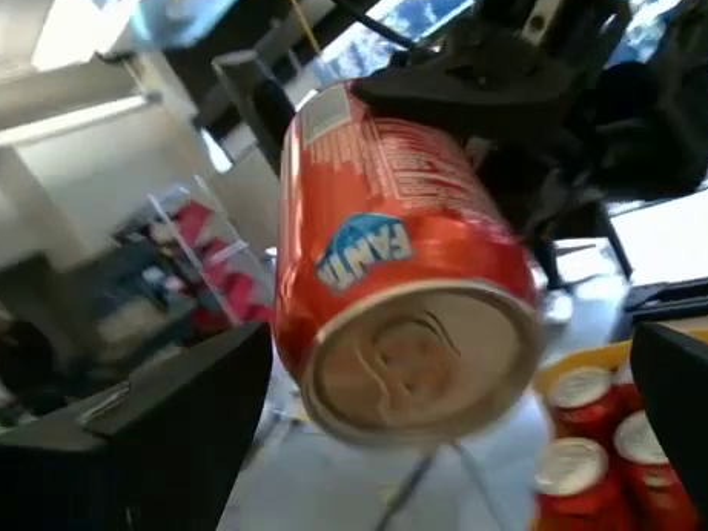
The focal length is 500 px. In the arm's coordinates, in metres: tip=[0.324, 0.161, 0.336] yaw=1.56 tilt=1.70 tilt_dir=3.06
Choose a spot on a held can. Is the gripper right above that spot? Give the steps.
Held can: at (395, 263)
Where the gripper would land: (437, 346)
Error right in the image ≈ 0.001 m
Error up in the image ≈ -0.004 m
Image right, in the arm's axes = (cos(yaw), sin(yaw)) = (cos(1.56), sin(1.56)) = (0.011, 1.000)
Image up, in the arm's axes = (-sin(yaw), cos(yaw)) = (-1.000, 0.011)
Move = error right * image right + error up * image up = 0.001 * (0.011, 1.000) + (-0.004) * (-1.000, 0.011) = (0.004, 0.001) m
Goal = tip + move = (0.324, 0.161) + (0.004, 0.001) = (0.328, 0.162) m
Distance to move = sqrt(0.004^2 + 0.001^2) = 0.004 m
Lined up (within 0.02 m)? 0.004 < 0.02, so yes
